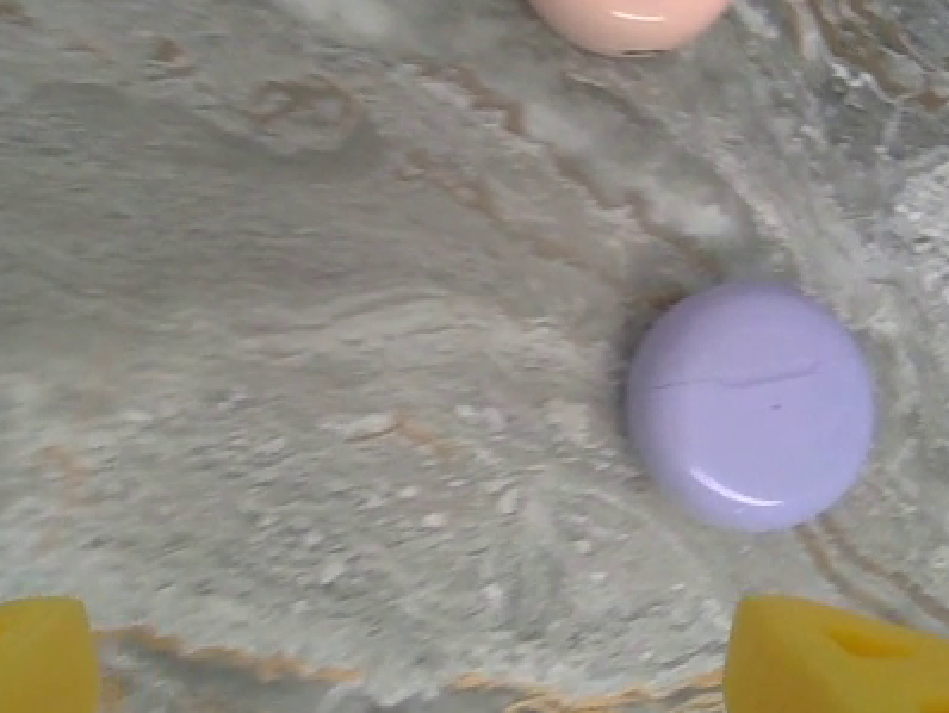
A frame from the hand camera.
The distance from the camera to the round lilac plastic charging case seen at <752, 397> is 18.0 centimeters.
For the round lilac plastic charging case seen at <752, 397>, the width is 4.8 centimeters.
